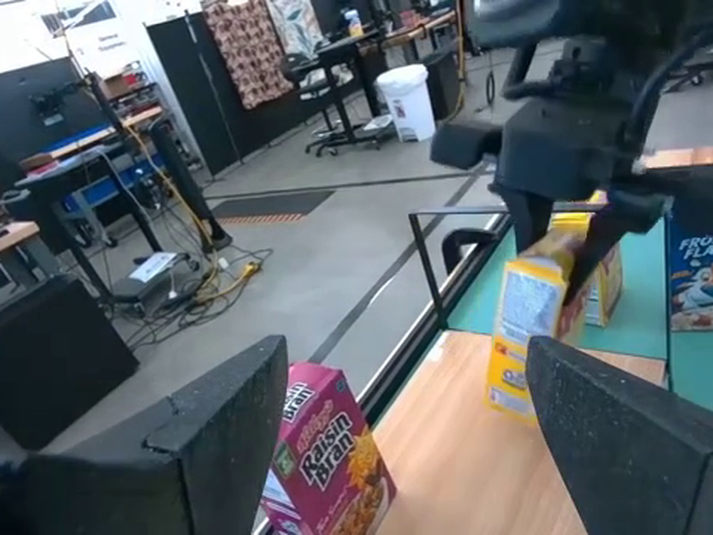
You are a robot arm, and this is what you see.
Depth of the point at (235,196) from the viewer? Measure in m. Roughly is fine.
4.73

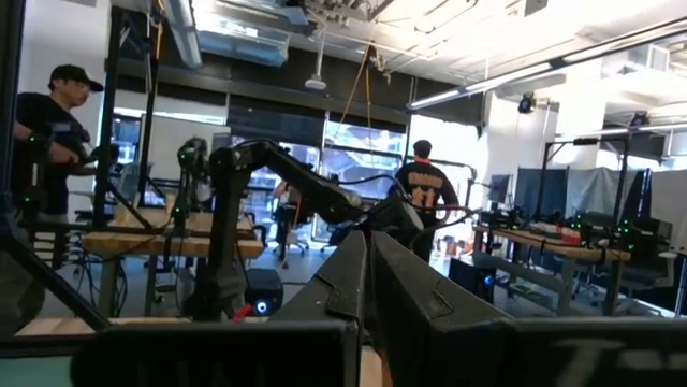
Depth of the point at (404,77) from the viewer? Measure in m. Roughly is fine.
4.13

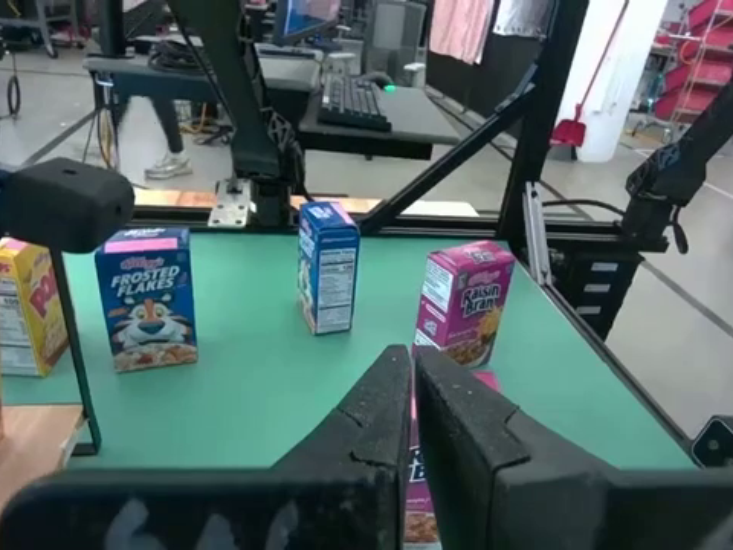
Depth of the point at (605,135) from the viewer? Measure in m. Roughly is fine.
4.17

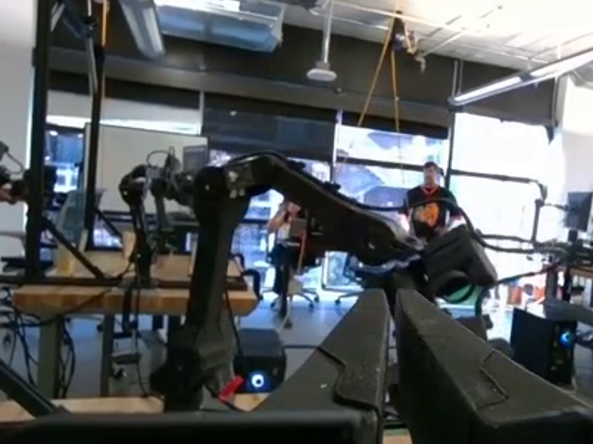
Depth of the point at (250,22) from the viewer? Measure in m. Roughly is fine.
3.65

